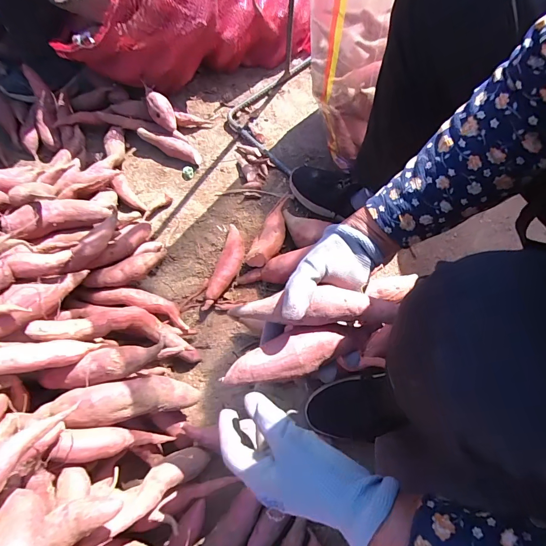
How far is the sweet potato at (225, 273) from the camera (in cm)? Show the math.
Opposite edges: (235, 227), (203, 311)
Real span ~ 16.3 cm
Span in pixels = sqrt((235 - 203)**2 + (311 - 227)**2) = 90 px
Focal length ~ 350 px
Depth = focal length * real span / span in pixels = 350 * 16.3 / 90 = 63.4 cm
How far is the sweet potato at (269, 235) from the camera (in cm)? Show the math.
Opposite edges: (288, 194), (249, 266)
Real span ~ 15.3 cm
Span in pixels = sqrt((288 - 249)**2 + (266 - 194)**2) = 82 px
Depth = focal length * real span / span in pixels = 350 * 15.3 / 82 = 65.3 cm
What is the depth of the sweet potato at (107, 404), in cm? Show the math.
Opposite edges: (35, 417), (195, 388)
Real span ~ 21.0 cm
Span in pixels = sqrt((195 - 35)**2 + (417 - 388)**2) = 163 px
Depth = focal length * real span / span in pixels = 350 * 21.0 / 163 = 45.1 cm
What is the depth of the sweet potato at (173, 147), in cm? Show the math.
Opposite edges: (136, 133), (201, 157)
Real span ~ 14.8 cm
Span in pixels = sqrt((201 - 136)**2 + (157 - 133)**2) = 69 px
Depth = focal length * real span / span in pixels = 350 * 14.8 / 69 = 75.1 cm
